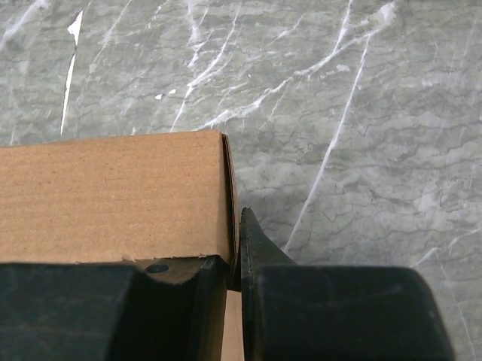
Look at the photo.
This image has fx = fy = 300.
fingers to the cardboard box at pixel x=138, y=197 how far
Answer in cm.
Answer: Approximately 6.2 cm.
